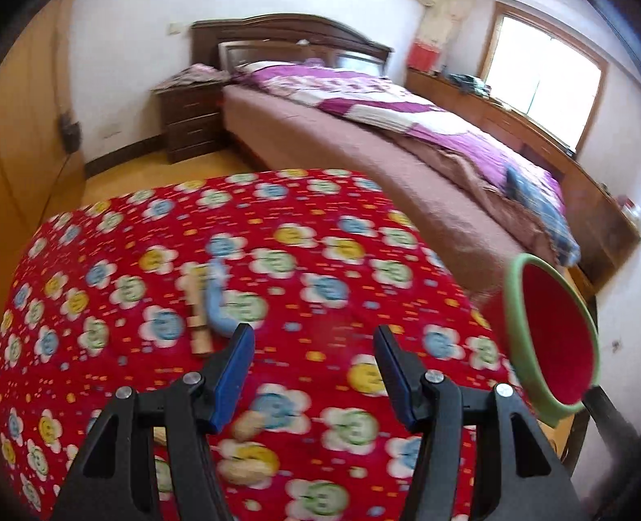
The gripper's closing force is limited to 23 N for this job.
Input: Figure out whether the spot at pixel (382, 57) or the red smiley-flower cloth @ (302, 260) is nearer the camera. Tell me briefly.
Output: The red smiley-flower cloth @ (302, 260).
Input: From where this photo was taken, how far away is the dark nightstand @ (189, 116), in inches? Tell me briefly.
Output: Looks like 48.2in.
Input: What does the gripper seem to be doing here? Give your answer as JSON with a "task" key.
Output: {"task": "reaching toward small items on a tabletop, perhaps to pick them up"}
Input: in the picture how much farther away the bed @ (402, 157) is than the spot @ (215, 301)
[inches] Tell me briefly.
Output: Depth difference is 22.5in.
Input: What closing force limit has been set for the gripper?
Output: The gripper's closing force is limited to 23 N.
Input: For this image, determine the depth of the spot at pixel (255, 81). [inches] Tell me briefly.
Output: Estimated at 46.8in.
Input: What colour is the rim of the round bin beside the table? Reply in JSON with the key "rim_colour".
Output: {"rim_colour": "green"}
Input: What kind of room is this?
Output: A bedroom
